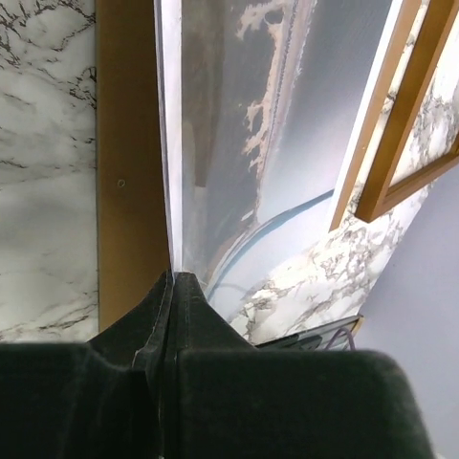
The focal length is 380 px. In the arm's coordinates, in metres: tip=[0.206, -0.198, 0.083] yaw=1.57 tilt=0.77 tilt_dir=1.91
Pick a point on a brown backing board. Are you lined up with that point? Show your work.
Brown backing board: pixel (130, 172)
Spot straight below the gripper: (88, 210)
Error right in the image ≈ 0.024 m
Error up in the image ≈ 0.015 m
Image right, in the arm's axes = (cos(yaw), sin(yaw)) = (cos(1.57), sin(1.57)) = (0.001, 1.000)
Image up, in the arm's axes = (-sin(yaw), cos(yaw)) = (-1.000, 0.001)
Move = error right × image right + error up × image up = 0.024 × (0.001, 1.000) + 0.015 × (-1.000, 0.001) = (-0.015, 0.024) m
Target = tip + move = (0.206, -0.198) + (-0.015, 0.024) = (0.191, -0.174) m
Distance to move = √((-0.015)² + 0.024²) = 0.028 m
Lined up (within 0.02 m)? 0.028 ≥ 0.02, so no
